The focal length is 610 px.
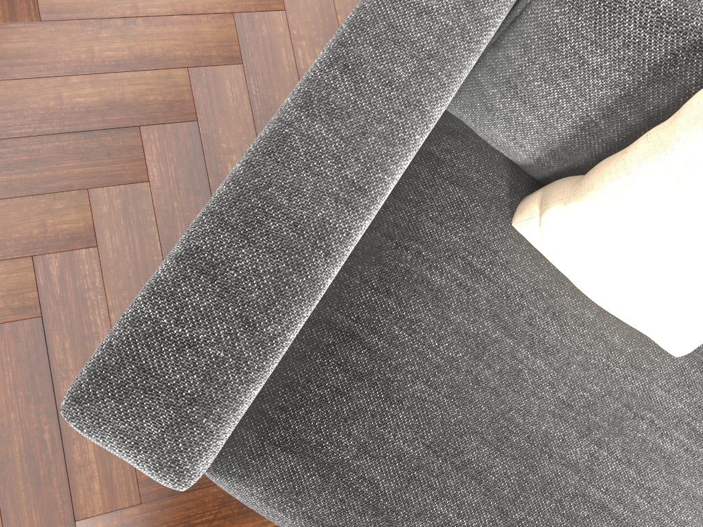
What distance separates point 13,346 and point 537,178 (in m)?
1.15

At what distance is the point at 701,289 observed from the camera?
1092 millimetres

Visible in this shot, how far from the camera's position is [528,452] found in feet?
3.80

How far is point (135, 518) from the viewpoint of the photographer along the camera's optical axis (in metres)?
1.32

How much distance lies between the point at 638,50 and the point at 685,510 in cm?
91

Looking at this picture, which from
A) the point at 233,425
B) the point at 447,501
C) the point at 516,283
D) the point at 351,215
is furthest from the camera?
the point at 516,283

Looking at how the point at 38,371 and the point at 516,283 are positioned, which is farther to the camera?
the point at 38,371

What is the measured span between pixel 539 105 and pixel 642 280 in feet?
1.26

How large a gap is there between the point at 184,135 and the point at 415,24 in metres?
0.73

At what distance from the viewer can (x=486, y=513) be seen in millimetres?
1120

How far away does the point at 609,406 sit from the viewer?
48.1 inches

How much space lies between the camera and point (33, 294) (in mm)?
1320

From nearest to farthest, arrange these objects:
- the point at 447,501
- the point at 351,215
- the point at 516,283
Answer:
the point at 351,215 < the point at 447,501 < the point at 516,283

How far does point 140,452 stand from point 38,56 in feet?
3.49

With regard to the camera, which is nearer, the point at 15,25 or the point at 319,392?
the point at 319,392

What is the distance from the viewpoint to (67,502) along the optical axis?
1285 mm

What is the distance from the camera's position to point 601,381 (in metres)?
1.23

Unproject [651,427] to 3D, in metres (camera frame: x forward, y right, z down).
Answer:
(1.24, 0.61, 0.31)

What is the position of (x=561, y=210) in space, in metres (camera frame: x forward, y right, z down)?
(1.09, 0.38, -0.12)

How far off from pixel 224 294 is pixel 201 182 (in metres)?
0.73

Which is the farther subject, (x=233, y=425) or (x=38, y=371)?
(x=38, y=371)

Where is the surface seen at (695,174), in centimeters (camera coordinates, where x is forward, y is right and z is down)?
(89, 51, -15)

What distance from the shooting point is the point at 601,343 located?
4.07ft
